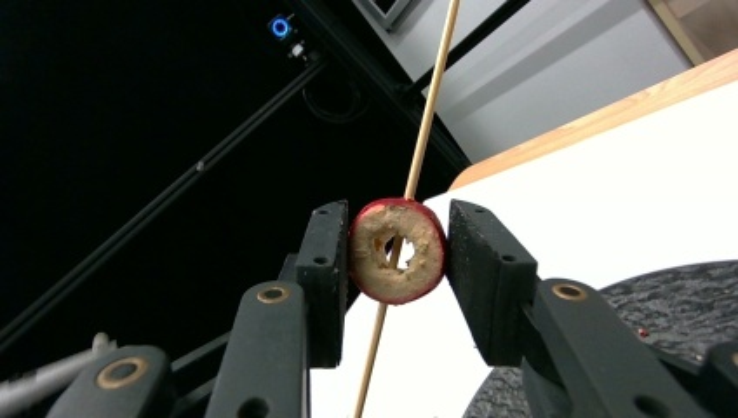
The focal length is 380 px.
### Of the point at <641, 75> and the point at <731, 148>, is the latter farther from the camera? Return a boolean.
false

### In terms of distance from the camera, by what margin does the point at <559, 77> exceed the point at <566, 274> in mm? Leave out the unit.
1054

### The point at <101, 28> and the point at <637, 248>: which one is nearer to the camera?
point at <637, 248>

### Does the gap between the lens and the point at <575, 188> exceed 500 millimetres? Return a boolean.
false

